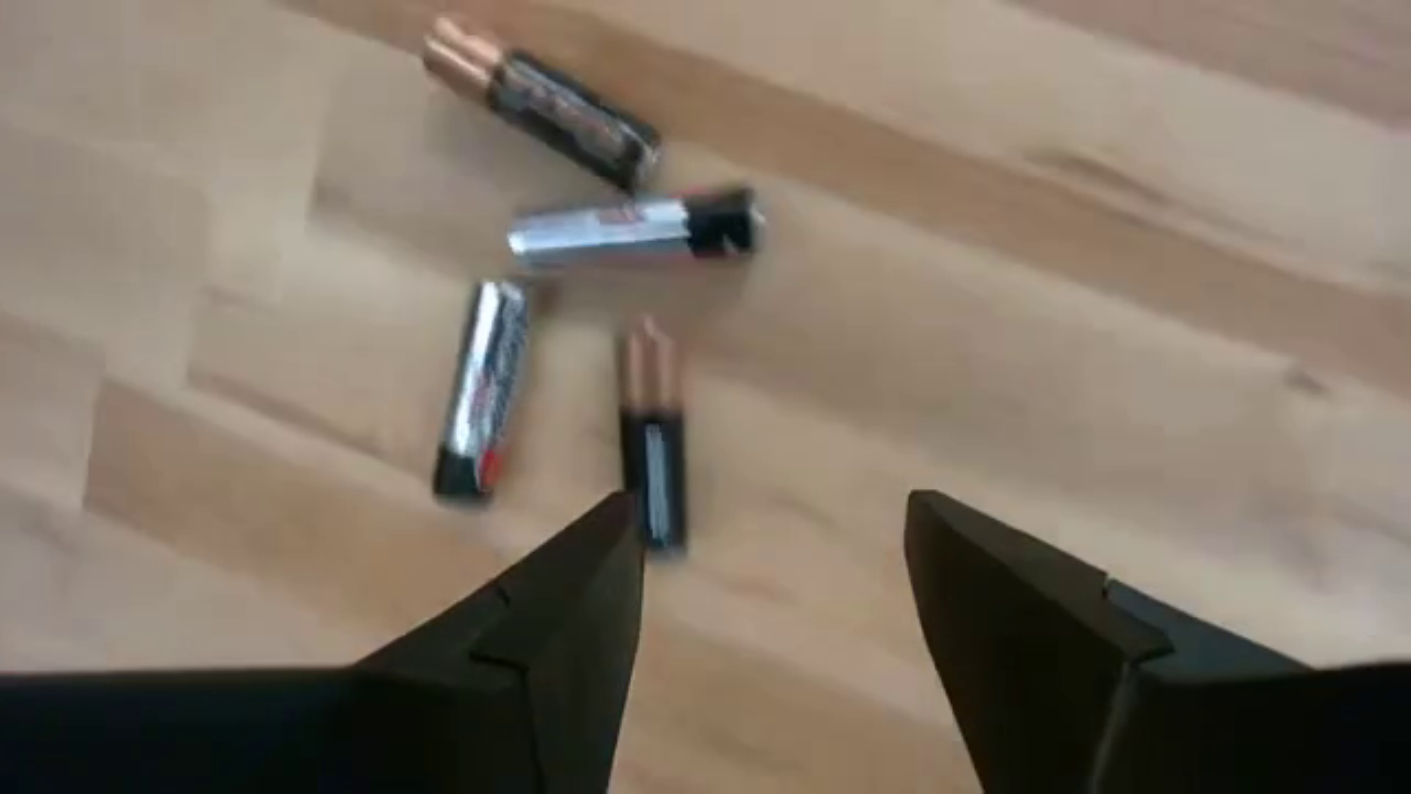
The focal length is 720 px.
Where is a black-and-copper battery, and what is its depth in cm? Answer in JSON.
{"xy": [536, 98], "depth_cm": 13.6}
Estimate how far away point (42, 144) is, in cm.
16.5
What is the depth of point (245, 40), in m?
0.153
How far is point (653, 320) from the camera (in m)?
0.153
